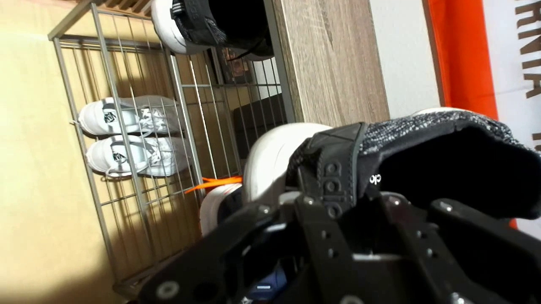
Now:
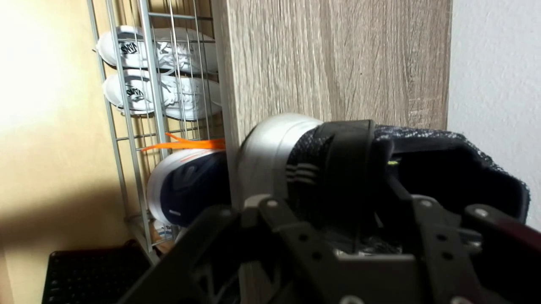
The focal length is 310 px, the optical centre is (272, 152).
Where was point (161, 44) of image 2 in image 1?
[144, 110]
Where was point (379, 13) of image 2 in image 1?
[354, 73]
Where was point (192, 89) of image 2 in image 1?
[170, 147]
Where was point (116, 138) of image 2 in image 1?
[100, 204]
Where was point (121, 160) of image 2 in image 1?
[106, 225]
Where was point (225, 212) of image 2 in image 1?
on the gripper
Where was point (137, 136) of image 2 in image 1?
[119, 198]
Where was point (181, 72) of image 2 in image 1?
[157, 133]
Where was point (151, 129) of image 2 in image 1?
[130, 190]
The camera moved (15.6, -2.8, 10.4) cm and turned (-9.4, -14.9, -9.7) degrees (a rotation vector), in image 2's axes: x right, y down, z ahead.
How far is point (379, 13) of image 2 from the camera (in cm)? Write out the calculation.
In image 1: (354, 73)
Lens distortion: small
With the camera's turn undone = (354, 73) rotated by (9.4, 14.9, 9.7) degrees = (477, 28)
Disparity in x = 477 - 379 = 98 px
Pixels from centre = 477 - 272 = 205 px
Depth = (focal length * move right - pixels from centre * move ahead) / disparity = (310 * 15.6 - 205 * 10.4) / 98 = (4836 - 2132) / 98 = 2704 / 98 = 27.6 cm
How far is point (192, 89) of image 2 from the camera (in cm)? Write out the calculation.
In image 1: (170, 147)
Lens distortion: small
With the camera's turn undone = (170, 147) rotated by (9.4, 14.9, 9.7) degrees = (259, 87)
Disparity in x = 259 - 192 = 67 px
Pixels from centre = 259 - 272 = -13 px
Depth = (focal length * move right - pixels from centre * move ahead) / disparity = (310 * 15.6 - (-13) * 10.4) / 67 = (4836 - (-135.2)) / 67 = 4971.2 / 67 = 74.2 cm
